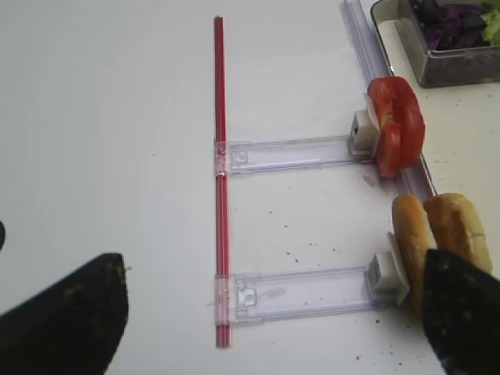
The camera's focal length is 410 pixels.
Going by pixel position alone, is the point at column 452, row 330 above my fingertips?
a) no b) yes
a
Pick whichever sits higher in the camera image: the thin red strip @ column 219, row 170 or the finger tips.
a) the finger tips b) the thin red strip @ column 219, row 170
b
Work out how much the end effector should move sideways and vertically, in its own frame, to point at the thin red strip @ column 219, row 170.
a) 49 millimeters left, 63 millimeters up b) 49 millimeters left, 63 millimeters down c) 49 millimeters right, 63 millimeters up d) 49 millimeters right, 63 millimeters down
b
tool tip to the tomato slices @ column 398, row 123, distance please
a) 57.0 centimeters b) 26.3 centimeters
b
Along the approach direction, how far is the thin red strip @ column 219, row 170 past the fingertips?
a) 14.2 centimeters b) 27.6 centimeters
b
